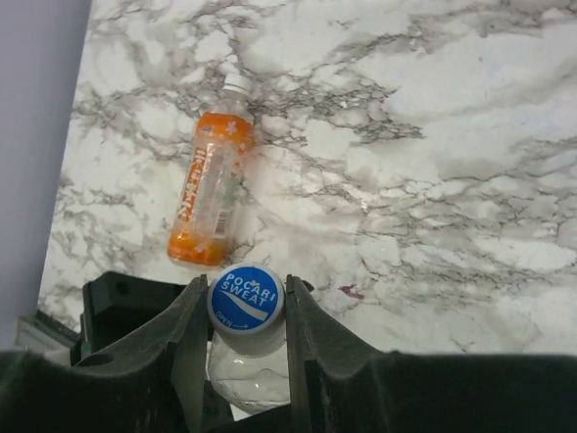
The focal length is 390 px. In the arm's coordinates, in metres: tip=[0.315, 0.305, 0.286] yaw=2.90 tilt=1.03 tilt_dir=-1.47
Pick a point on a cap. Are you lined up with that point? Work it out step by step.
Cap: pixel (247, 294)
Going straight down, the gripper lands at: (251, 288)
Offset right in the image ≈ 0.006 m
Offset up in the image ≈ -0.002 m
Image right, in the arm's axes = (cos(yaw), sin(yaw)) = (cos(2.90), sin(2.90)) = (-0.971, 0.239)
Image up, in the arm's axes = (-sin(yaw), cos(yaw)) = (-0.239, -0.971)
Move = offset right · image right + offset up · image up = 0.006 · (-0.971, 0.239) + (-0.002) · (-0.239, -0.971) = (-0.005, 0.003) m
New position = tip + move = (0.315, 0.305) + (-0.005, 0.003) = (0.310, 0.308) m
Length of the move = √((-0.005)² + 0.003²) = 0.006 m
Lined up (within 0.02 m)? 0.006 < 0.02, so yes
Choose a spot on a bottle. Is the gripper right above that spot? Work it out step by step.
Bottle: pixel (199, 244)
Going straight down, the gripper lands at: (251, 288)
Offset right in the image ≈ -0.199 m
Offset up in the image ≈ 0.033 m
Image right, in the arm's axes = (cos(yaw), sin(yaw)) = (cos(2.90), sin(2.90)) = (-0.971, 0.239)
Image up, in the arm's axes = (-sin(yaw), cos(yaw)) = (-0.239, -0.971)
Move = offset right · image right + offset up · image up = -0.199 · (-0.971, 0.239) + 0.033 · (-0.239, -0.971) = (0.185, -0.080) m
New position = tip + move = (0.315, 0.305) + (0.185, -0.080) = (0.500, 0.225) m
Length of the move = √(0.185² + (-0.080)²) = 0.202 m
Lined up (within 0.02 m)? 0.202 ≥ 0.02, so no
